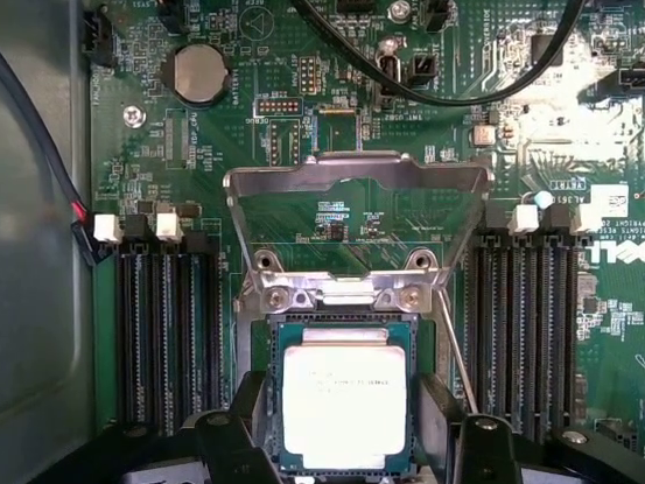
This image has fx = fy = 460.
camera to the green motherboard located at x=225, y=145 distance pls 6.4 inches.
distance the cpu located at x=344, y=404 and the green motherboard located at x=225, y=145 3.9 inches.
distance from camera to the cpu located at x=344, y=404? 6.1 inches.
